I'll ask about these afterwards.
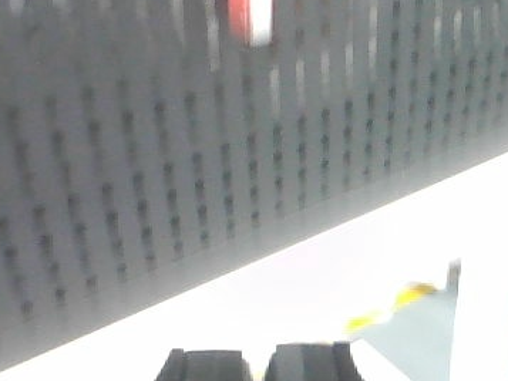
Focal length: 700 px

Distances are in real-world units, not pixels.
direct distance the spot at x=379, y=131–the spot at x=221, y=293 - 13 centimetres
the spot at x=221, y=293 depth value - 38 centimetres
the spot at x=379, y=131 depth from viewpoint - 41 centimetres
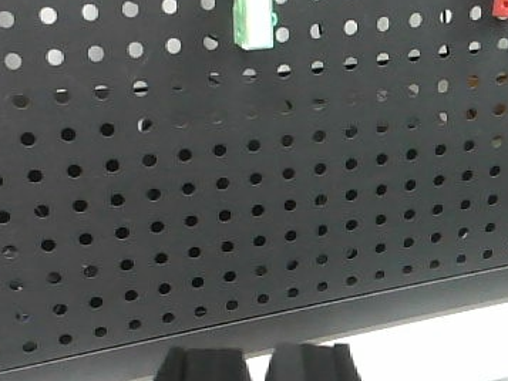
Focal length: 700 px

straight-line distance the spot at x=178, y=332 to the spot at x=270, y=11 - 15 centimetres
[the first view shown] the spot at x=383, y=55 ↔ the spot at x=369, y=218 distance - 10 centimetres
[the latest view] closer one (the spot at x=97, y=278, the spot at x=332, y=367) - the spot at x=332, y=367
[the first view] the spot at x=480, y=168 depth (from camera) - 47 centimetres
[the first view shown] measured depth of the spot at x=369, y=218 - 43 centimetres
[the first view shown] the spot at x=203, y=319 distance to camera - 37 centimetres
